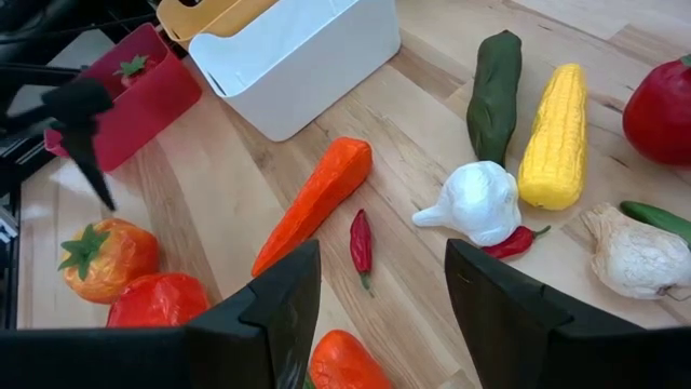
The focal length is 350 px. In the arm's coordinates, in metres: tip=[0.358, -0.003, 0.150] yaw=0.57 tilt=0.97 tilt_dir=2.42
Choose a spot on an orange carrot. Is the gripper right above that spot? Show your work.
Orange carrot: pixel (339, 174)
Spot straight below the gripper: (453, 340)
Offset right in the picture: about -0.068 m
Offset up in the picture: about 0.128 m
Picture right, in the arm's axes = (cos(yaw), sin(yaw)) = (cos(0.57), sin(0.57)) = (0.842, 0.540)
Picture up, in the arm's axes = (-sin(yaw), cos(yaw)) = (-0.540, 0.842)
Move = offset right * picture right + offset up * picture up = -0.068 * (0.842, 0.540) + 0.128 * (-0.540, 0.842) = (-0.126, 0.071) m
Target = tip + move = (0.358, -0.003) + (-0.126, 0.071) = (0.232, 0.068) m
Length of the move = sqrt((-0.126)^2 + 0.071^2) = 0.145 m
Lined up (within 0.02 m)? 0.145 >= 0.02, so no
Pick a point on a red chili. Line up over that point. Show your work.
Red chili: pixel (361, 233)
Spot straight below the gripper: (453, 340)
Offset right in the picture: about -0.057 m
Offset up in the picture: about 0.080 m
Picture right, in the arm's axes = (cos(yaw), sin(yaw)) = (cos(0.57), sin(0.57)) = (0.842, 0.540)
Picture up, in the arm's axes = (-sin(yaw), cos(yaw)) = (-0.540, 0.842)
Move = offset right * picture right + offset up * picture up = -0.057 * (0.842, 0.540) + 0.080 * (-0.540, 0.842) = (-0.091, 0.037) m
Target = tip + move = (0.358, -0.003) + (-0.091, 0.037) = (0.267, 0.034) m
Length of the move = sqrt((-0.091)^2 + 0.037^2) = 0.098 m
Lined up before moving (within 0.02 m)? 0.098 >= 0.02, so no
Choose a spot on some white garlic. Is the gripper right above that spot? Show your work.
White garlic: pixel (641, 259)
Spot straight below the gripper: (453, 340)
Offset right in the picture: about 0.107 m
Offset up in the picture: about 0.028 m
Picture right, in the arm's axes = (cos(yaw), sin(yaw)) = (cos(0.57), sin(0.57)) = (0.842, 0.540)
Picture up, in the arm's axes = (-sin(yaw), cos(yaw)) = (-0.540, 0.842)
Move = offset right * picture right + offset up * picture up = 0.107 * (0.842, 0.540) + 0.028 * (-0.540, 0.842) = (0.075, 0.081) m
Target = tip + move = (0.358, -0.003) + (0.075, 0.081) = (0.433, 0.078) m
Length of the move = sqrt(0.075^2 + 0.081^2) = 0.110 m
Lined up (within 0.02 m)? 0.110 >= 0.02, so no
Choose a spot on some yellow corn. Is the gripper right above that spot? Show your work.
Yellow corn: pixel (555, 158)
Spot straight below the gripper: (453, 340)
Offset right in the picture: about 0.085 m
Offset up in the picture: about 0.100 m
Picture right, in the arm's axes = (cos(yaw), sin(yaw)) = (cos(0.57), sin(0.57)) = (0.842, 0.540)
Picture up, in the arm's axes = (-sin(yaw), cos(yaw)) = (-0.540, 0.842)
Move = offset right * picture right + offset up * picture up = 0.085 * (0.842, 0.540) + 0.100 * (-0.540, 0.842) = (0.018, 0.130) m
Target = tip + move = (0.358, -0.003) + (0.018, 0.130) = (0.376, 0.127) m
Length of the move = sqrt(0.018^2 + 0.130^2) = 0.131 m
Lined up (within 0.02 m)? 0.131 >= 0.02, so no
